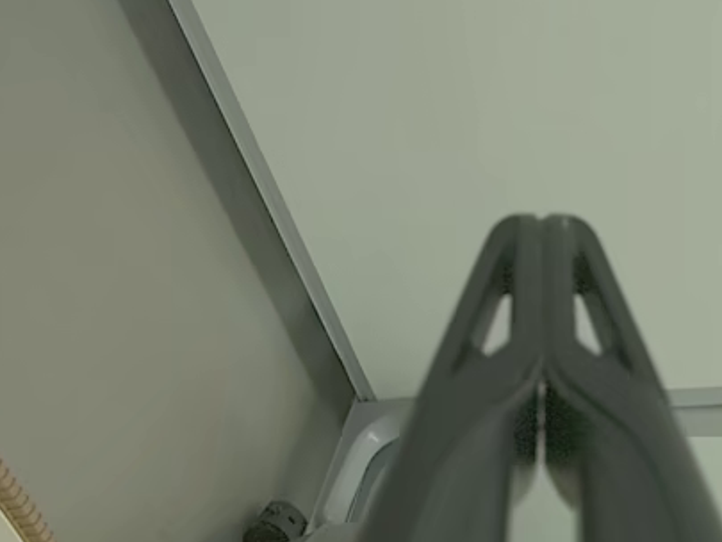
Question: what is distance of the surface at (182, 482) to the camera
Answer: Roughly 81.5 centimetres from the viewpoint.

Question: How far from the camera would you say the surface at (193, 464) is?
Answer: The camera is 82.9 centimetres from the surface at (193, 464).

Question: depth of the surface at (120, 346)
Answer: The camera is 75.7 centimetres from the surface at (120, 346).

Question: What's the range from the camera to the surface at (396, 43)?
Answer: Roughly 69.4 centimetres.

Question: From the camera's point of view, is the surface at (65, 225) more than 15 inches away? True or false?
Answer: true

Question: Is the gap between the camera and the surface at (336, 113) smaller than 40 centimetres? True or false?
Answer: false

